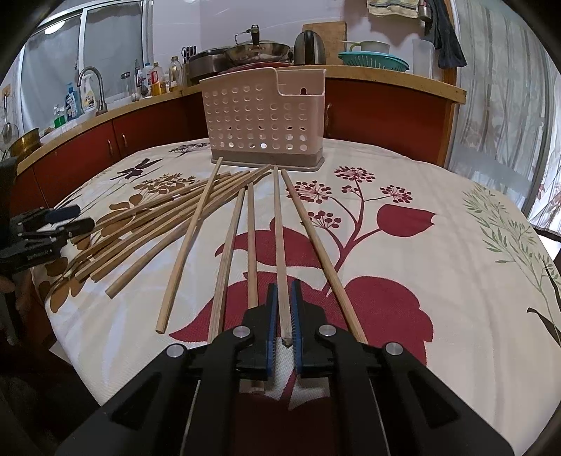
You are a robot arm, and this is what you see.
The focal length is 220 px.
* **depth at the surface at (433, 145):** 42.1 centimeters
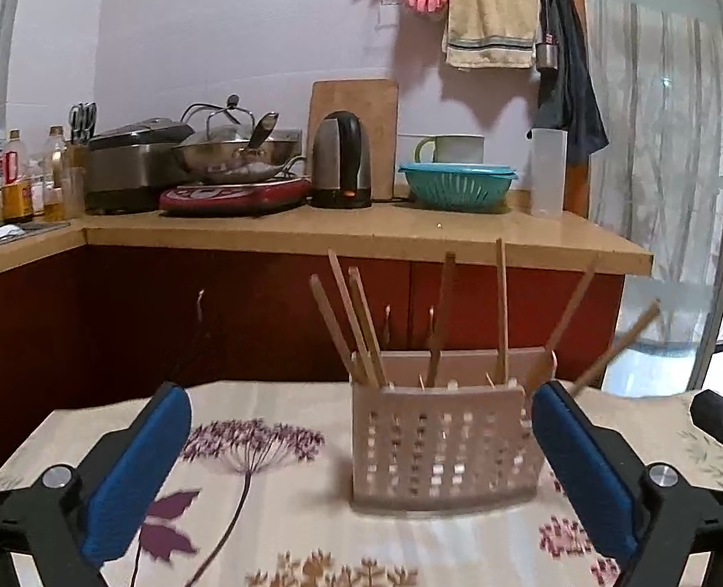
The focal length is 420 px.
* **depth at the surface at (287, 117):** 119.8 centimeters
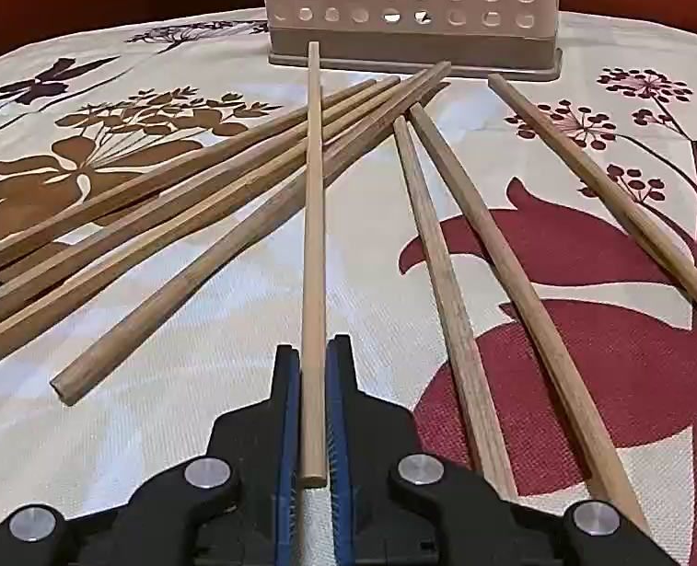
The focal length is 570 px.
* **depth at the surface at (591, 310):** 14.2 centimeters
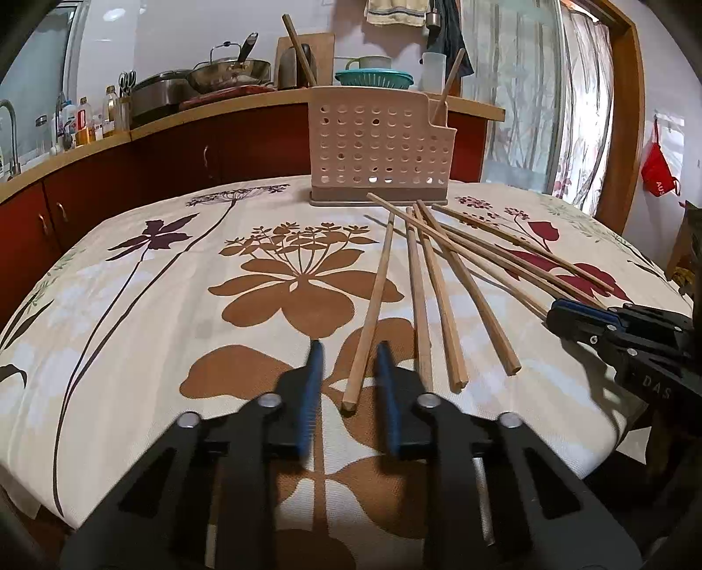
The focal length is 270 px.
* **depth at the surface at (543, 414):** 9.6 centimeters
